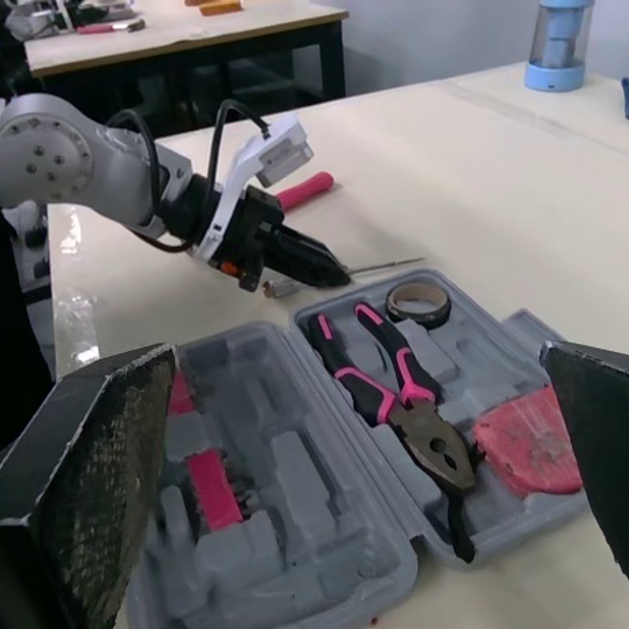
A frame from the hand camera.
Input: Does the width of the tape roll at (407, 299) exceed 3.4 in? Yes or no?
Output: no
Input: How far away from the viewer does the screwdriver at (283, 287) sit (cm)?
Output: roughly 40.8 cm
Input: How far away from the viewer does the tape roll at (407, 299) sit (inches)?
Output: roughly 14.5 in
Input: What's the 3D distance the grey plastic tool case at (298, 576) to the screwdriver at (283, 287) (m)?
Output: roughly 0.222 m
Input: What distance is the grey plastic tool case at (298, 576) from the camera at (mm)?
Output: roughly 236 mm
